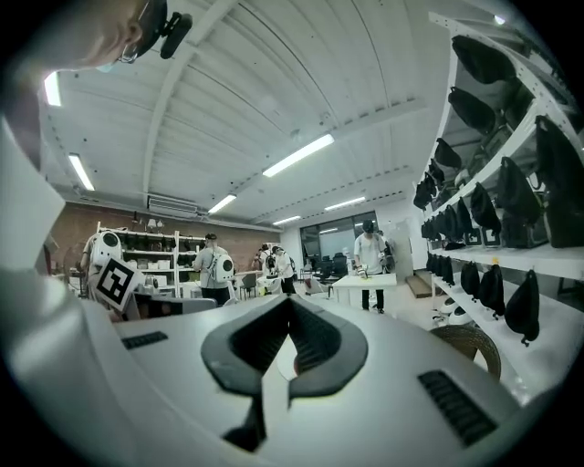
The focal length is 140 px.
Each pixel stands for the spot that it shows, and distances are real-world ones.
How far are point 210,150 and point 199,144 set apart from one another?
0.200 meters

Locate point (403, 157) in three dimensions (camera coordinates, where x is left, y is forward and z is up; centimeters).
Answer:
(-242.5, 227.4, 153.0)

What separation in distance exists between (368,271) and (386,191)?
3.319 meters

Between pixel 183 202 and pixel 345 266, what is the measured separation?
543.2cm

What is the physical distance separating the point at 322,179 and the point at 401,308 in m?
3.197

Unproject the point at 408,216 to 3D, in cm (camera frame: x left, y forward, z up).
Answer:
(-402.0, 387.3, 39.6)

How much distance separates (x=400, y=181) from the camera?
3309mm

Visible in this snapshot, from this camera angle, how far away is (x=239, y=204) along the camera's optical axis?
4117mm

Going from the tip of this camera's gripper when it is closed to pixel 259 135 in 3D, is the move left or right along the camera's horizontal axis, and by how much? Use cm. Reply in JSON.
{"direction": "left", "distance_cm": 46.0}

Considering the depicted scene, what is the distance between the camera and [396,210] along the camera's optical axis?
4170 mm

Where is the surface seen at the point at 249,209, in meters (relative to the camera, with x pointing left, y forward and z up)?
(1.430, 4.562, 0.646)

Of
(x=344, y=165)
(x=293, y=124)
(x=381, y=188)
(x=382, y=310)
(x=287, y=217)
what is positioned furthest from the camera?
(x=287, y=217)

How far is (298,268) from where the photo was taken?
5675mm

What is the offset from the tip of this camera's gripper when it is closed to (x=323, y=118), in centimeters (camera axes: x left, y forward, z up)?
(-44.4, 144.3, 155.3)

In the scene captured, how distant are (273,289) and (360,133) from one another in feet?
9.613

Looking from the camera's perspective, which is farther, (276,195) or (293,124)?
(276,195)

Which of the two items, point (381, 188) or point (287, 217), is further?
point (287, 217)

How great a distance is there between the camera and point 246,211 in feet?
15.381

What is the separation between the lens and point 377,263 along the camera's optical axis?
6.448ft

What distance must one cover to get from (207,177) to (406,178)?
4.996 m

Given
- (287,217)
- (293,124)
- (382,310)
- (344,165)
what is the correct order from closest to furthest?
1. (293,124)
2. (382,310)
3. (344,165)
4. (287,217)

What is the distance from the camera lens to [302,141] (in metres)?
1.985

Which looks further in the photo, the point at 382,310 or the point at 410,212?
the point at 410,212

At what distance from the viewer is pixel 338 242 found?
543.2cm

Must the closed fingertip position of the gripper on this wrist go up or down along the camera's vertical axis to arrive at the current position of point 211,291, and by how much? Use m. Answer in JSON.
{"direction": "down", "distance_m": 0.970}

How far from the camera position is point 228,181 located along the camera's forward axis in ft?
9.329

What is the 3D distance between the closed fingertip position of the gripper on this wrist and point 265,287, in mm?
2846
